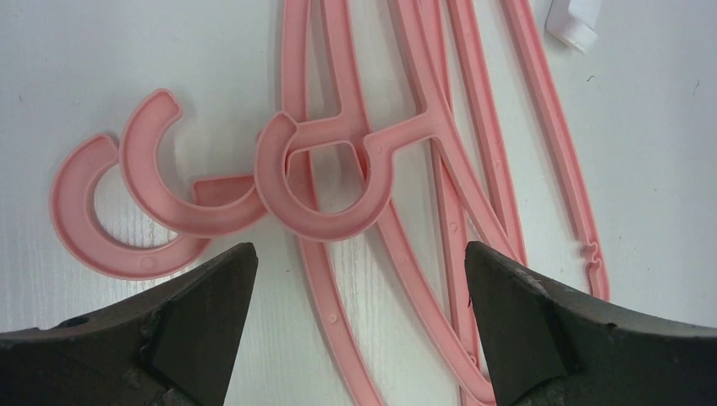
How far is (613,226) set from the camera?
307mm

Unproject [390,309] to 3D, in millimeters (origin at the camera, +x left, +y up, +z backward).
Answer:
(-17, -68, -237)

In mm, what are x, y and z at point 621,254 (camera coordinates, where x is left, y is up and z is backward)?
(-220, -43, -310)

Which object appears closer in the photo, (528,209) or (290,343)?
(290,343)

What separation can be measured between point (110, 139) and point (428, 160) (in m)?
0.183

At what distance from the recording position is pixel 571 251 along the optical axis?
291 mm

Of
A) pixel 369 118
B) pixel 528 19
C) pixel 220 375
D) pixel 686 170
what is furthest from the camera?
pixel 686 170

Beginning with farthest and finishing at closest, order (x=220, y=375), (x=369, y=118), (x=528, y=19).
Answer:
1. (x=528, y=19)
2. (x=369, y=118)
3. (x=220, y=375)

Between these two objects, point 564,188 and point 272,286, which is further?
point 564,188

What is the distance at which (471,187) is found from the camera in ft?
0.818

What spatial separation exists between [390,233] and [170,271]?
0.128 m

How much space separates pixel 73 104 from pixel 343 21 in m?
0.153

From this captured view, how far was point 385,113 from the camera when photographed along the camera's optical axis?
9.31 inches

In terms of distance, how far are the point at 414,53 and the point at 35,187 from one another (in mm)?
218

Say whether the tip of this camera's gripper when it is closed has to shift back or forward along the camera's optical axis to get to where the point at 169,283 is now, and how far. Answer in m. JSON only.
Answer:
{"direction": "back", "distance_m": 0.049}

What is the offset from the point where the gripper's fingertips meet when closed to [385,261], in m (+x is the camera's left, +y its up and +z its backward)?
(-0.015, -0.018, -0.087)

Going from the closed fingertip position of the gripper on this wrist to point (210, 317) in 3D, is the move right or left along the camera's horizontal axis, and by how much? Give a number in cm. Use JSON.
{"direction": "left", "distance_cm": 4.2}

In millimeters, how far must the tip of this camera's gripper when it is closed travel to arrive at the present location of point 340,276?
82

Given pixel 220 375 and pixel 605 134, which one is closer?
pixel 220 375

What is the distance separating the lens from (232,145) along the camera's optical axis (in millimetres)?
205

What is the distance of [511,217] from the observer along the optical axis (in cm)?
26.4

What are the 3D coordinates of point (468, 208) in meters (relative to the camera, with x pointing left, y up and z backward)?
(-0.071, -0.003, -0.247)

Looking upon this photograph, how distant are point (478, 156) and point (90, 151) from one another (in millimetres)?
233

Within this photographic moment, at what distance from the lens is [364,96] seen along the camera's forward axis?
232mm

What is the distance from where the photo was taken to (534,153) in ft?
0.911

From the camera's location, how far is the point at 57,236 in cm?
17.5

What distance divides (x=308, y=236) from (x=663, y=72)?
35.9cm
